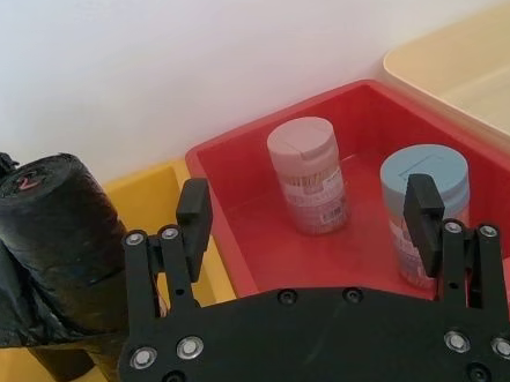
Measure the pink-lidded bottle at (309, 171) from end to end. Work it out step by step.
Real size ≈ 9.3 cm
Edge pixels: (296, 119), (324, 232)
Apparent size = √((324 − 296)² + (232 − 119)²) = 116 px
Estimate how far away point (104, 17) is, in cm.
33.4
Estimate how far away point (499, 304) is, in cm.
12.9
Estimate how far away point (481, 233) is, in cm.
14.8
